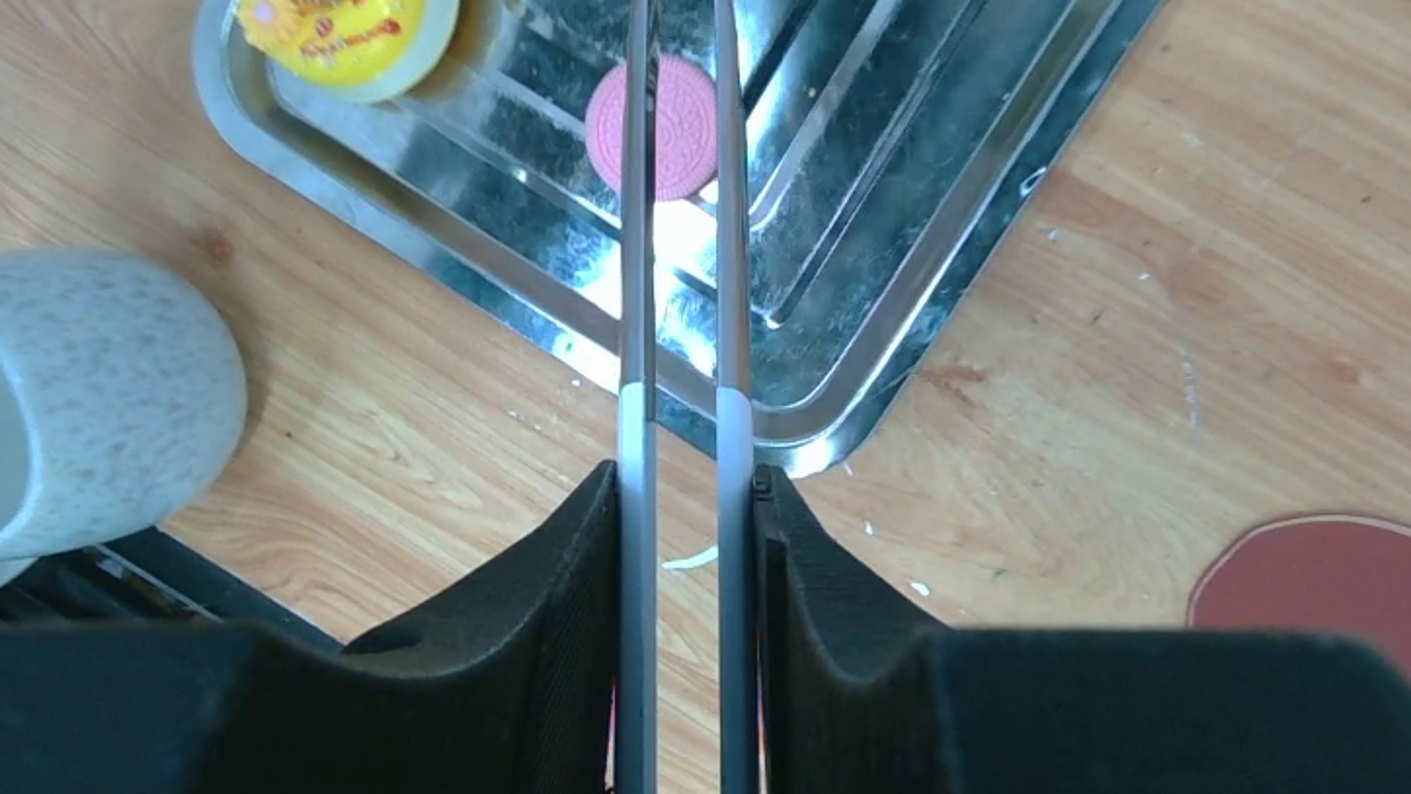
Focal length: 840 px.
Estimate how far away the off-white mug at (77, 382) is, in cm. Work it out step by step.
Real size ≈ 9.0 cm
Endpoints: (77, 250), (77, 547)
Size in the image = 547 - 250 = 297 px
Depth = focal length · real size / size in the image = 840 · 9.0 / 297 = 25.5 cm
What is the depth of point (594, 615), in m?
0.104
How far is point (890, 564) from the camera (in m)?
0.278
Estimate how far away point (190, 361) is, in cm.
26.4
